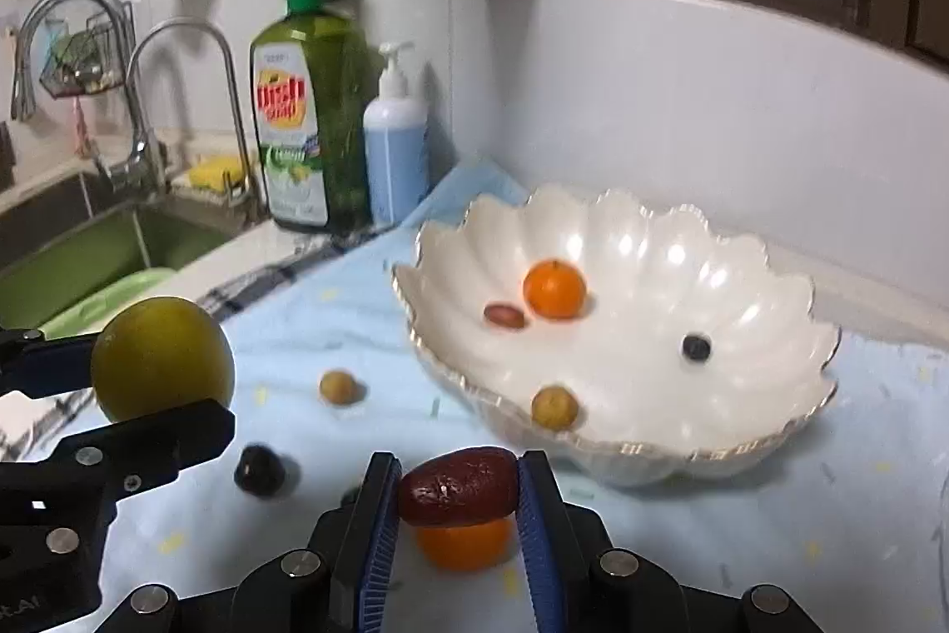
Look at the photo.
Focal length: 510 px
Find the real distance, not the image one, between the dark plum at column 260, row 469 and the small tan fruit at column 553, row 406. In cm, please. approx 16.1 cm
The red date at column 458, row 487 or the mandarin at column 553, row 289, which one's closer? The nearer one is the red date.
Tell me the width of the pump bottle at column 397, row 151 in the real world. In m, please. 0.058 m or so.
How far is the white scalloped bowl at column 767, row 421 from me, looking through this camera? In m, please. Around 0.244 m.
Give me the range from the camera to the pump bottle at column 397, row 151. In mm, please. About 448 mm.
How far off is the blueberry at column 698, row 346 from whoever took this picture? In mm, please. I'd say 326 mm.
